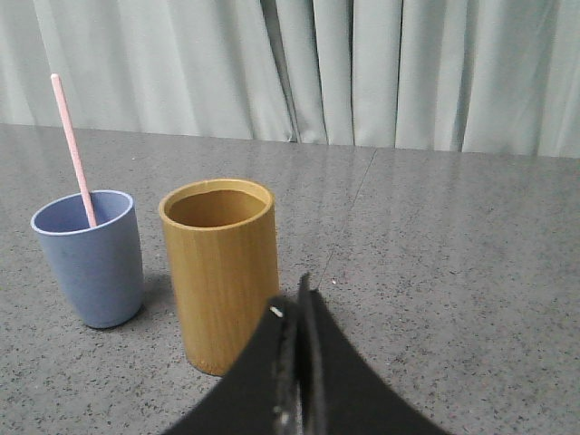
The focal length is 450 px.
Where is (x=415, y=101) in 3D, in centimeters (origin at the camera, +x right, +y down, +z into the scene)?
(21.0, -17.2, 73.2)

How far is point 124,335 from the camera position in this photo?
386mm

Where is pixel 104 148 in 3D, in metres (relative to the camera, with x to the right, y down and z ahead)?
(-0.344, -0.111, 0.846)

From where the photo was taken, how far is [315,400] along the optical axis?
7.1cm

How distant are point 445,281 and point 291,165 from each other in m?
0.356

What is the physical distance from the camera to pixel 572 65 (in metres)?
0.644

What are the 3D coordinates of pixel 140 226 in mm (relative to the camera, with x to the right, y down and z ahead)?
(-185, 24, 565)

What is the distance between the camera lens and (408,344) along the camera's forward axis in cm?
36.2

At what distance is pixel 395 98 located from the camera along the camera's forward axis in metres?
0.742

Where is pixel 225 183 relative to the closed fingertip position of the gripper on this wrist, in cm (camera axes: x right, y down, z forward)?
(-5.2, -5.1, 23.6)

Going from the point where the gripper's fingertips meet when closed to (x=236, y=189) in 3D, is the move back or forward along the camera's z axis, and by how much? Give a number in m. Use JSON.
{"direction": "forward", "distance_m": 0.235}

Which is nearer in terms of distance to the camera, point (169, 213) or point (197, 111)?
point (169, 213)

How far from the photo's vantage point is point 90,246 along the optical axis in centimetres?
34.4

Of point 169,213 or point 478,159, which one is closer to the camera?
point 169,213

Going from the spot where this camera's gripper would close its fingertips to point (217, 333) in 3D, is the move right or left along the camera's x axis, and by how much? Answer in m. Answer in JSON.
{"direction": "left", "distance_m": 0.053}

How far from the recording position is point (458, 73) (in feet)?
2.305

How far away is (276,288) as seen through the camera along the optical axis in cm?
34.3

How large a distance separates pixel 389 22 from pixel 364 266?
0.420 m

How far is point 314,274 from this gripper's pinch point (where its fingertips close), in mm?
342

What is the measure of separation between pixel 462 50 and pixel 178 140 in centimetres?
52.4

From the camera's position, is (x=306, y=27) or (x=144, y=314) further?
(x=306, y=27)

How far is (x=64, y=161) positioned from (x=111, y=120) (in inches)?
7.12

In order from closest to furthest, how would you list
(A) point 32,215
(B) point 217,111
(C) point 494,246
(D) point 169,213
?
1. (D) point 169,213
2. (C) point 494,246
3. (A) point 32,215
4. (B) point 217,111

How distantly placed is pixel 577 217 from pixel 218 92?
60.3cm

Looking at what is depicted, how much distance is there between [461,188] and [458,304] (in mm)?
258

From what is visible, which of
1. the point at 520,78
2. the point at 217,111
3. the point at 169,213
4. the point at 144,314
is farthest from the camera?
the point at 217,111

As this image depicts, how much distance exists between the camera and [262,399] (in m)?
0.070
